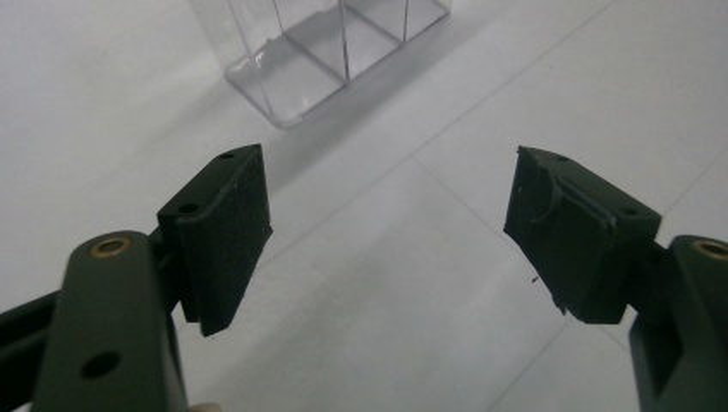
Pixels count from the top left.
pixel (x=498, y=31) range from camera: 20.7 centimetres
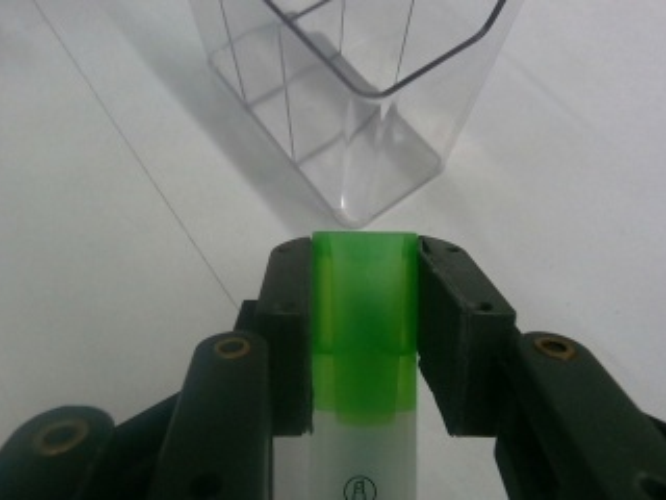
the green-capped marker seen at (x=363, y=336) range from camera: 7.9 centimetres
